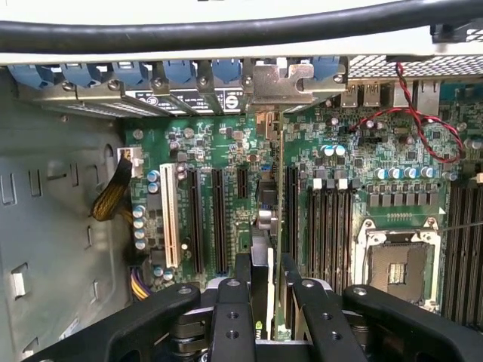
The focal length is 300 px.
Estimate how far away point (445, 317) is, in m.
0.267
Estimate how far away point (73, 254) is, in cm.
17.8
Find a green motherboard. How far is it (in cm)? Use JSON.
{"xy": [347, 173], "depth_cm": 25.1}
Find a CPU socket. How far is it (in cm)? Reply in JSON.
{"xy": [396, 267], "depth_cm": 26.2}
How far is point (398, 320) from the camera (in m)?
0.089
